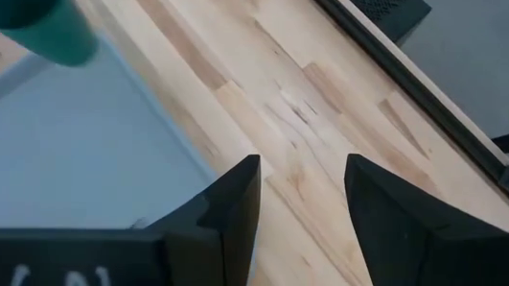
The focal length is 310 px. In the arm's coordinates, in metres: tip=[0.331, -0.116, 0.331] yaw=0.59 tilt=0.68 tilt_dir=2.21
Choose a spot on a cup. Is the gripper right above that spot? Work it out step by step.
Cup: pixel (24, 4)
Where the gripper would land: (291, 205)
Gap right in the picture: about -0.288 m
Gap up in the picture: about 0.197 m
Picture right, in the arm's axes = (cos(yaw), sin(yaw)) = (cos(0.59), sin(0.59)) = (0.831, 0.556)
Picture up, in the arm's axes = (-sin(yaw), cos(yaw)) = (-0.556, 0.831)
Move = gap right * picture right + gap up * picture up = -0.288 * (0.831, 0.556) + 0.197 * (-0.556, 0.831) = (-0.349, 0.004) m
Goal = tip + move = (0.331, -0.116) + (-0.349, 0.004) = (-0.018, -0.112) m
Length of the move = sqrt((-0.349)^2 + 0.004^2) = 0.349 m
Lined up (within 0.02 m)? 0.349 >= 0.02, so no
